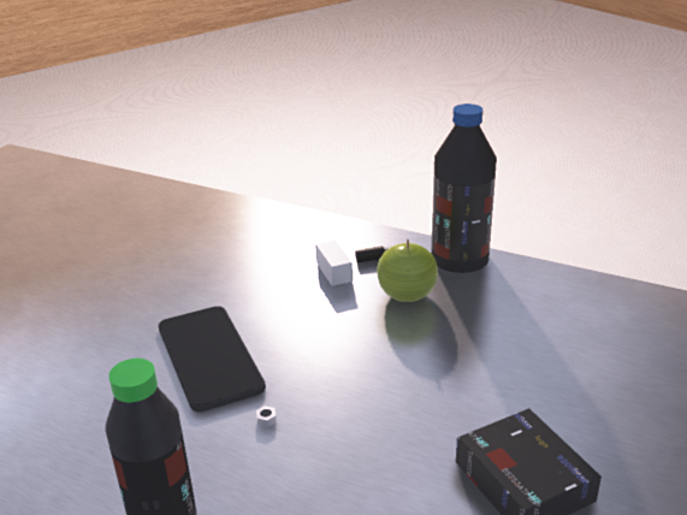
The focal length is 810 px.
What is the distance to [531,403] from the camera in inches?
27.87

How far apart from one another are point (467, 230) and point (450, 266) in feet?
0.161

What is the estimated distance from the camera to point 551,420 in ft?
2.261

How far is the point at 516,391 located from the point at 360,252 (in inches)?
10.28

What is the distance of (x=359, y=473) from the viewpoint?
2.112 ft

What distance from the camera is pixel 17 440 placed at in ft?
2.249

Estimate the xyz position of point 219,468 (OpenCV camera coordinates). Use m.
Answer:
(-0.100, 0.170, 0.652)

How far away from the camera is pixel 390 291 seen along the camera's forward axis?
825 mm

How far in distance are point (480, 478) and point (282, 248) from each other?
1.353 ft

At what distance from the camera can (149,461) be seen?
0.545 metres

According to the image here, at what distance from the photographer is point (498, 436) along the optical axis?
635 mm

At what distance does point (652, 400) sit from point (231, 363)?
1.231ft

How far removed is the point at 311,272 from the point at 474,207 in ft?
0.630

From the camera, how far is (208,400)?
2.333ft

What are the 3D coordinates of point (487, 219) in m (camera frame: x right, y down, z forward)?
(0.153, -0.040, 0.867)

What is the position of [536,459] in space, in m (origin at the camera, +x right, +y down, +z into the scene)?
(0.145, 0.152, 0.613)

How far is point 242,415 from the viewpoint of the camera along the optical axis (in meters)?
0.705
